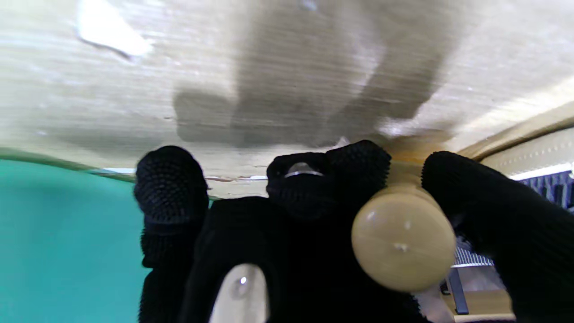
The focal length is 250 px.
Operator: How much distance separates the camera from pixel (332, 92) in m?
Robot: 0.08 m.
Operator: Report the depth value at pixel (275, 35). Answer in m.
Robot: 0.05 m.
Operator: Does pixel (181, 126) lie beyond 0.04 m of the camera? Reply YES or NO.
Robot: YES.
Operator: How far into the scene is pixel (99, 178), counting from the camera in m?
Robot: 0.12 m.
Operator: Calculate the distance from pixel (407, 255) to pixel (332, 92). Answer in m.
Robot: 0.05 m.
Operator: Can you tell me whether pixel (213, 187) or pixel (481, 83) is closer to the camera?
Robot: Pixel (481, 83).
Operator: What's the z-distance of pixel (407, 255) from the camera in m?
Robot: 0.06 m.
